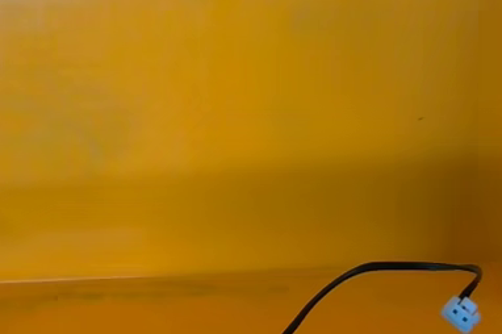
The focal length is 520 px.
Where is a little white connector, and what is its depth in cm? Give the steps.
Location: (460, 313)
Opposite edges: (449, 300), (474, 325)
Size in the image = √((474 - 449)² + (325 - 300)²) = 35 px
Physical size ≈ 1.4 cm
Distance = focal length × physical size / size in the image = 520 × 1.4 / 35 = 20.8 cm
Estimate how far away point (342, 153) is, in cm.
21.9
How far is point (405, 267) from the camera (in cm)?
24.1
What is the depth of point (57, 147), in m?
0.222
